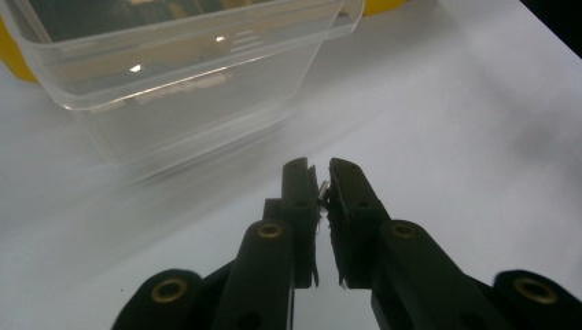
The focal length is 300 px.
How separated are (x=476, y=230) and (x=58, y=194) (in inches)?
10.76

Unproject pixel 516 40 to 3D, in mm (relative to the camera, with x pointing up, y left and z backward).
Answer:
(145, -264, -345)

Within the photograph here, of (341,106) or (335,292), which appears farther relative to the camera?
(341,106)

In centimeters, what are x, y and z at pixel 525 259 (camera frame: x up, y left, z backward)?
(-7.2, -17.9, -22.6)

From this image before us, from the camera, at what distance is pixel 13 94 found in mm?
167

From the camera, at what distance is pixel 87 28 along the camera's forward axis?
16.4 cm

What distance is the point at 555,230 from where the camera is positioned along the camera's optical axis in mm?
246

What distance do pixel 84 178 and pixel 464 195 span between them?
0.855 feet

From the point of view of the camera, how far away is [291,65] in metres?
0.235

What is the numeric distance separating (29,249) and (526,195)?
345 mm

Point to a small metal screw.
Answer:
(323, 187)

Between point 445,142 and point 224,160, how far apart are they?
0.605 feet

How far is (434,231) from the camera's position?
0.698 ft

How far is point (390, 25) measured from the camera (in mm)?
293

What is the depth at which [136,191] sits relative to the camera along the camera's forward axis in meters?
0.166

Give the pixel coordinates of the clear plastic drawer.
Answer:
(185, 76)

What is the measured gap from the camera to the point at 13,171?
152mm

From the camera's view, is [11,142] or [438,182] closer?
[11,142]

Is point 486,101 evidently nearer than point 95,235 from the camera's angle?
No
